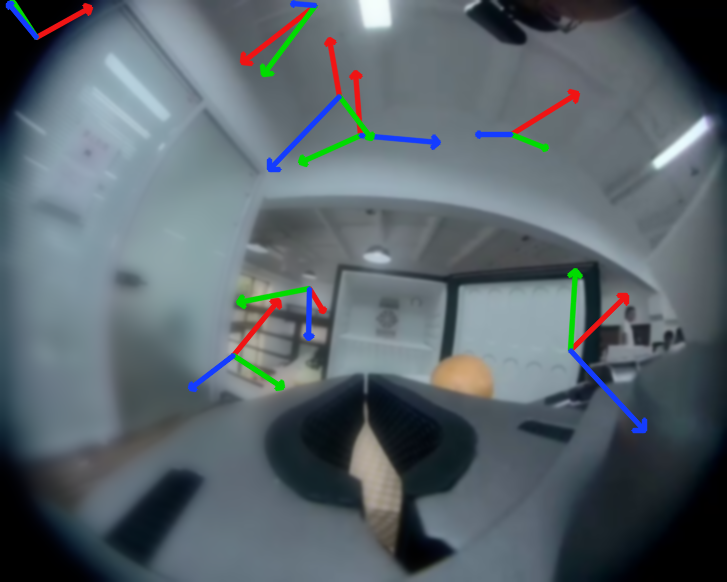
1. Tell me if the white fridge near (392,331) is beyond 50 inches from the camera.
No.
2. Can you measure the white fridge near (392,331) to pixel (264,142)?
91.7 inches.
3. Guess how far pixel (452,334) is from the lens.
19.4 inches.
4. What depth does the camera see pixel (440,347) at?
21.5 inches.
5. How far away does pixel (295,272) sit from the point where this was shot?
187.9 inches.
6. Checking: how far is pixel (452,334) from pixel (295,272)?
192.6 inches.
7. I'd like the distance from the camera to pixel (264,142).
55.4 inches.
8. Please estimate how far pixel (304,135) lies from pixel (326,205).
53.2 inches.
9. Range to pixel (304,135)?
74.3 inches.
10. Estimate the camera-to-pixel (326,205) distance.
69.1 inches.
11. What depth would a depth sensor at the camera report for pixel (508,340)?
14.1 inches.
